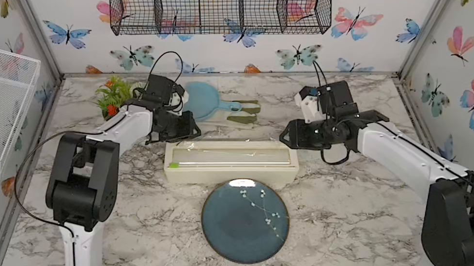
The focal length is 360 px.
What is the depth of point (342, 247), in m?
0.87
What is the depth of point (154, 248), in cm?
86.9
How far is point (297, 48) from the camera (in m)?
1.20
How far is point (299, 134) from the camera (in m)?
0.82
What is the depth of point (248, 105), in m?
1.14
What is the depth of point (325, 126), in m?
0.77
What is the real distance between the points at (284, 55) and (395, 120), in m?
0.40
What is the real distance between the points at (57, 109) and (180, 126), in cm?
48.5
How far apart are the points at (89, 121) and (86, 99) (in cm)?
9.1
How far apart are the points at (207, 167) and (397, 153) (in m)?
0.48
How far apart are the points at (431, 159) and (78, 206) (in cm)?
53.1
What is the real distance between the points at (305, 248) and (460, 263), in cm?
43.4
